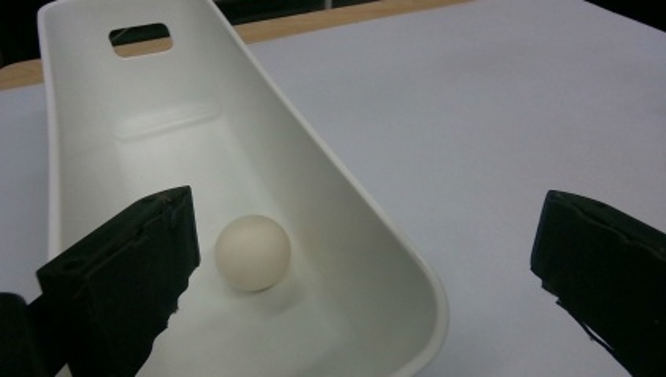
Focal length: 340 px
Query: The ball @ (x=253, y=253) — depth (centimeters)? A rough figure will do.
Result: 17 cm.
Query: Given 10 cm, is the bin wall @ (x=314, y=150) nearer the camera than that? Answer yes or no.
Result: No.
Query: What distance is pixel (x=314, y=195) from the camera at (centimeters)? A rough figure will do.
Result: 16 cm.
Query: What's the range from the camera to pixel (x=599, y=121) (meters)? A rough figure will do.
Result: 0.33 m.
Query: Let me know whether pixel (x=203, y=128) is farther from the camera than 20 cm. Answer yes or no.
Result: Yes.
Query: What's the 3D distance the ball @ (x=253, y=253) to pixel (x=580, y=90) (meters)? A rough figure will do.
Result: 0.39 m.
